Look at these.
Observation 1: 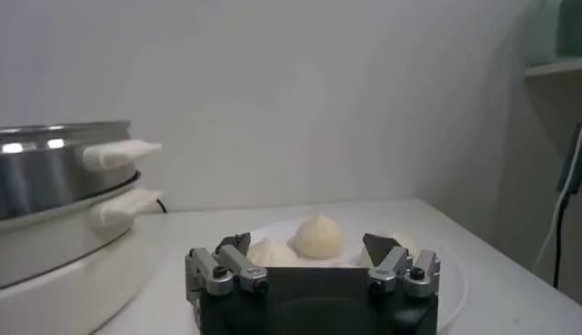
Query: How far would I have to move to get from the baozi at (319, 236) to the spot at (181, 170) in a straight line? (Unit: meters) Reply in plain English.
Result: A string stretched from the baozi at (319, 236) to the spot at (181, 170) would measure 0.375m.
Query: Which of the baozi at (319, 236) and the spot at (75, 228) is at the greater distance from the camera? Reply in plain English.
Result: Between the baozi at (319, 236) and the spot at (75, 228), the one lying at greater depth is the baozi at (319, 236).
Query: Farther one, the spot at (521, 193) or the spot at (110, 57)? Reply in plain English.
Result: For the spot at (521, 193) versus the spot at (110, 57), the deeper object is the spot at (521, 193).
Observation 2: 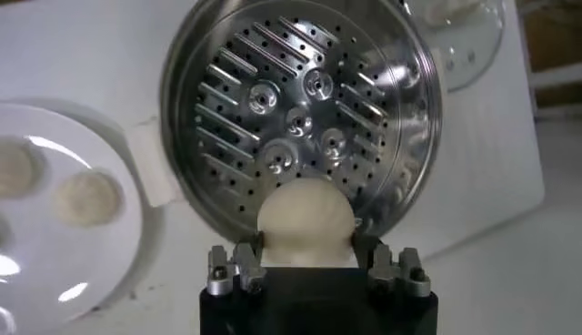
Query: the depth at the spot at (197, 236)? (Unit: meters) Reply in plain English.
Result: Along the camera's viewing axis, the spot at (197, 236) is 0.500m out.
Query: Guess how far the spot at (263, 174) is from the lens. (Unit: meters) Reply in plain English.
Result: The depth of the spot at (263, 174) is 0.370m.
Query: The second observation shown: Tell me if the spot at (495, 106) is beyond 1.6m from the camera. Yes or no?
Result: no
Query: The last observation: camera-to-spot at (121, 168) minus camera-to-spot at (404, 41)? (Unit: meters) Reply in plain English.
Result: Relative to the camera, the spot at (121, 168) is deeper than the spot at (404, 41) by 0.095m.
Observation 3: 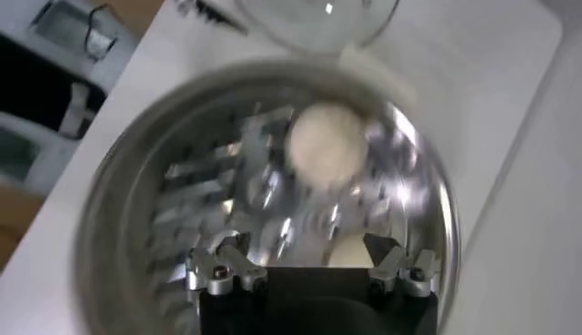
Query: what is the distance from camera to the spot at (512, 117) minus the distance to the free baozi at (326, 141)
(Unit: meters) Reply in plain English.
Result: The distance from the camera to the spot at (512, 117) exceeds that to the free baozi at (326, 141) by 0.272m.
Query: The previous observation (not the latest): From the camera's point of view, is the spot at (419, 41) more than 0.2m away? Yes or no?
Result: yes
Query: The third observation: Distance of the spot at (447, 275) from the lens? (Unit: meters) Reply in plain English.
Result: The spot at (447, 275) sits 0.263m from the camera.
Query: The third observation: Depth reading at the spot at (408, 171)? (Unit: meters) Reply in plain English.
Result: The spot at (408, 171) sits 0.285m from the camera.
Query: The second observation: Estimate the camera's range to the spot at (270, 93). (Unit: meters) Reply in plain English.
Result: The camera sees the spot at (270, 93) at a depth of 0.360m.
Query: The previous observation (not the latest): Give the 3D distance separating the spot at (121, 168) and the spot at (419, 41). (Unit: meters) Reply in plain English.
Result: The actual distance between the spot at (121, 168) and the spot at (419, 41) is close to 0.432m.
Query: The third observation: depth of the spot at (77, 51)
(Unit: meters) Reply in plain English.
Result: The depth of the spot at (77, 51) is 0.898m.
